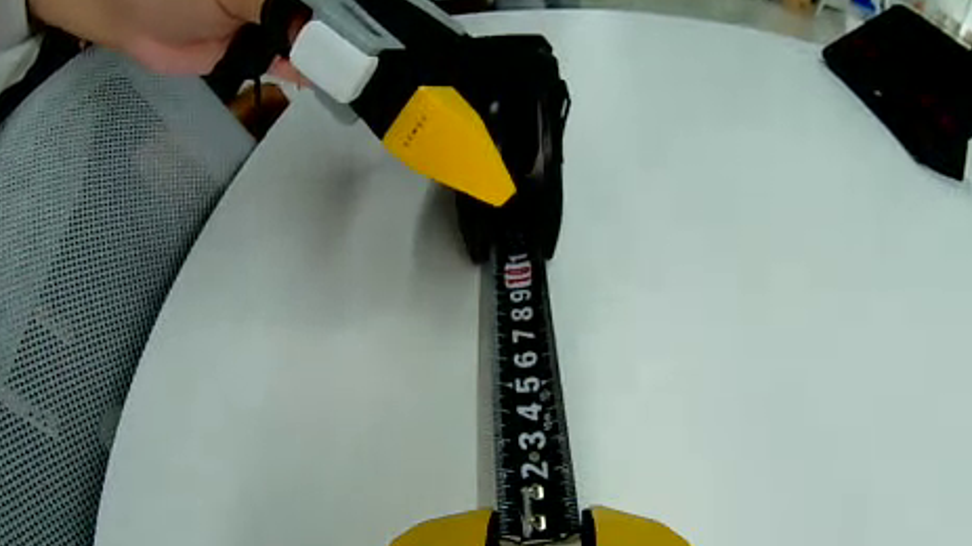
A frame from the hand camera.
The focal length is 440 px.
Ignore everything else; how wide is the tape measure?
Answer: 20 mm
The tape measure — depth?
Answer: 120 mm
